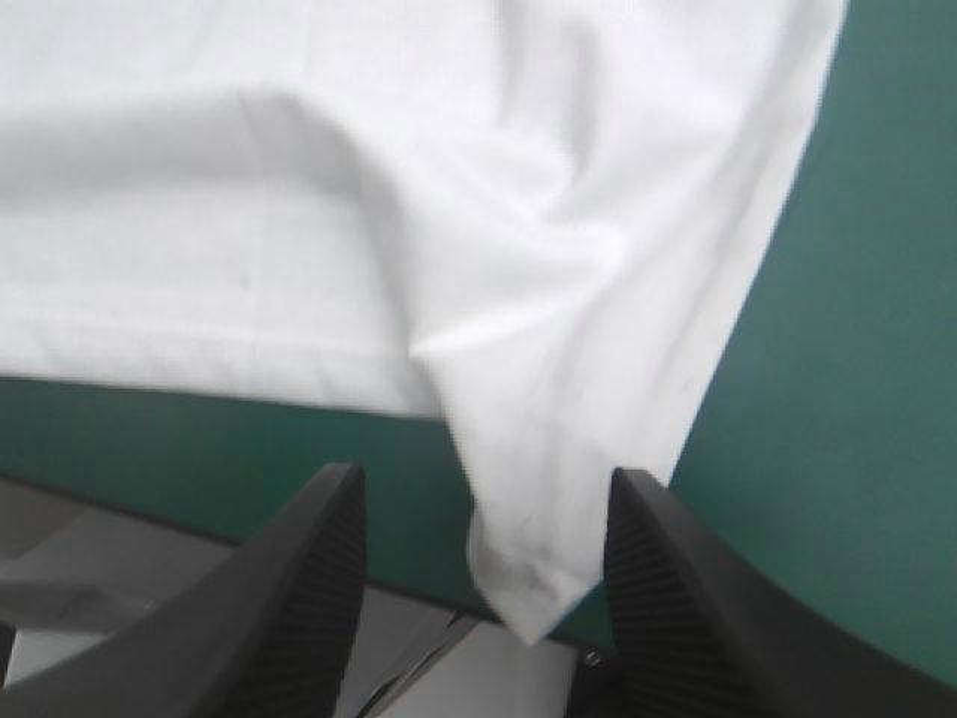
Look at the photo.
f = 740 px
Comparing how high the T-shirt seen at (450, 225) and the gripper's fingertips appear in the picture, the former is higher.
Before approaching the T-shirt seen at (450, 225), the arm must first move 0.9 centimeters to the left and 2.6 centimeters up.
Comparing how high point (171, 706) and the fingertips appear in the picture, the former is lower.
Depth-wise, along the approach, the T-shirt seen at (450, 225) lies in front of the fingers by 10.3 centimeters.
